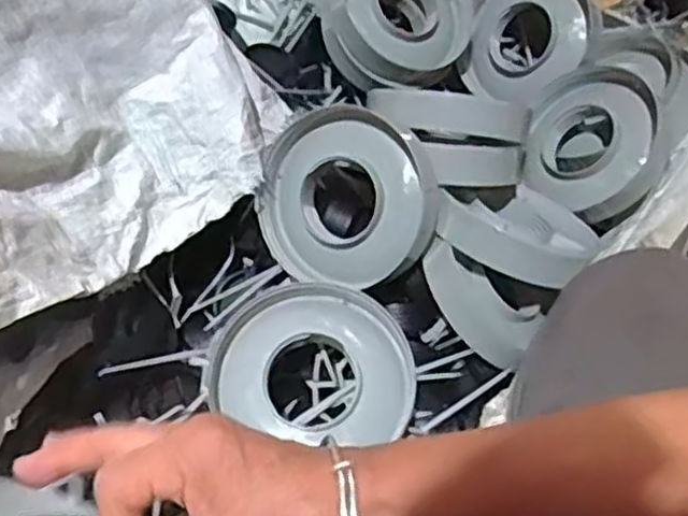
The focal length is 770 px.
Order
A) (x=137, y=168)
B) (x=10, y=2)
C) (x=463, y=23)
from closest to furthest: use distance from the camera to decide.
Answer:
(x=10, y=2) < (x=137, y=168) < (x=463, y=23)

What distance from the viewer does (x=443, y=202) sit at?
64.7 centimetres

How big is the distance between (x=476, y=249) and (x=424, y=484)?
36.4 centimetres

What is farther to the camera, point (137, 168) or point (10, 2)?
point (137, 168)

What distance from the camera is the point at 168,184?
2.224ft

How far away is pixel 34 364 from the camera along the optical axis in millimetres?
578

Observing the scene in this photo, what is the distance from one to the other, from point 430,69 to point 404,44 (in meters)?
0.04

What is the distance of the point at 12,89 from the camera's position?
1.905ft

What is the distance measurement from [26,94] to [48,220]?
4.05 inches

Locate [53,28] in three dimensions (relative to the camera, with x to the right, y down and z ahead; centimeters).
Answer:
(-22.9, -18.1, 59.6)

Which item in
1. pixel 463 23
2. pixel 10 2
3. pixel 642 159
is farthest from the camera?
pixel 463 23

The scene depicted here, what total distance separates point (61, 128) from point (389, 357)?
0.31 meters

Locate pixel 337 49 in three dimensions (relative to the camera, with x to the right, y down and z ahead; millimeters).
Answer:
(-8, -225, 837)

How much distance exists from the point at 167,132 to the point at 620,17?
0.54 metres

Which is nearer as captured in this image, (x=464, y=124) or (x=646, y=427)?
(x=646, y=427)

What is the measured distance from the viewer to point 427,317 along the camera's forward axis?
0.68 metres

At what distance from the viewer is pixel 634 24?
89.1 cm

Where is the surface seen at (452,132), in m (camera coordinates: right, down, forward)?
(0.100, -0.116, 0.722)

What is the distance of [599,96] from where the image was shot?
779mm

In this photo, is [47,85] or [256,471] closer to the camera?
[256,471]

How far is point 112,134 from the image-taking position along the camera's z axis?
648mm

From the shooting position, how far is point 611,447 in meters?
0.31

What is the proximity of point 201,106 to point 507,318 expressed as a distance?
0.32 metres
